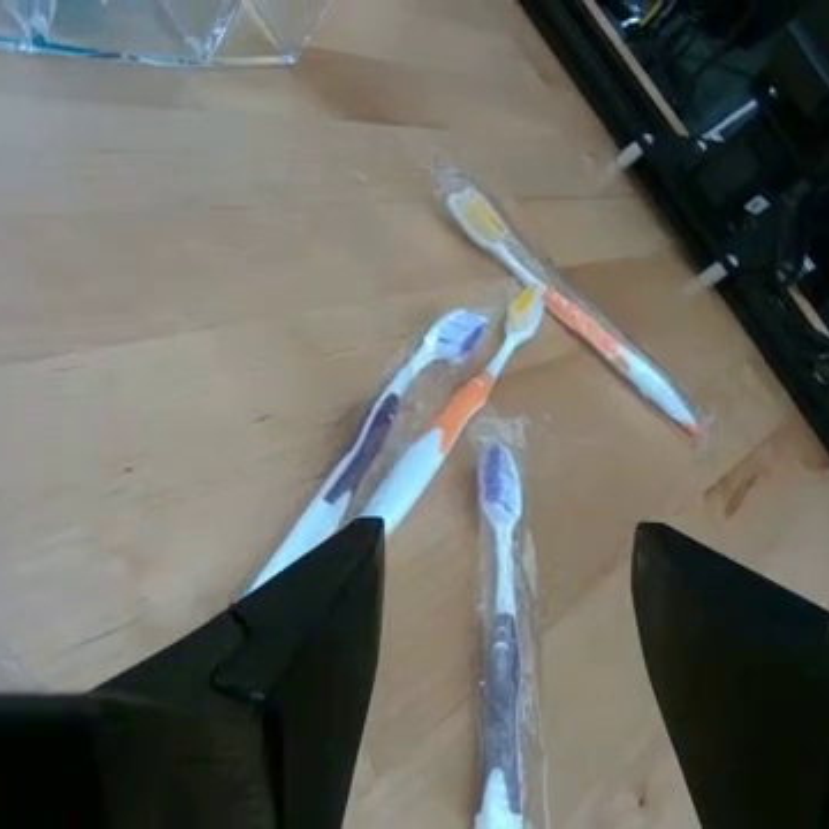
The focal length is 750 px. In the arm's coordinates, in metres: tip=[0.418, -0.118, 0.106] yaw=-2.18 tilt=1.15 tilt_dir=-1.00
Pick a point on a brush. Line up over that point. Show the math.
Brush: at (408, 482)
Where the gripper would land: (177, 720)
Gap right in the image ≈ 0.059 m
Gap up in the image ≈ 0.086 m
Image right, in the arm's axes = (cos(yaw), sin(yaw)) = (cos(-2.18), sin(-2.18)) = (-0.572, -0.820)
Image up, in the arm's axes = (-sin(yaw), cos(yaw)) = (0.820, -0.572)
Move = gap right × image right + gap up × image up = 0.059 × (-0.572, -0.820) + 0.086 × (0.820, -0.572) = (0.037, -0.098) m
New position = tip + move = (0.418, -0.118) + (0.037, -0.098) = (0.455, -0.216) m
Distance to move = √(0.037² + (-0.098)²) = 0.105 m
Already lined up (within 0.02 m)? 0.105 ≥ 0.02, so no
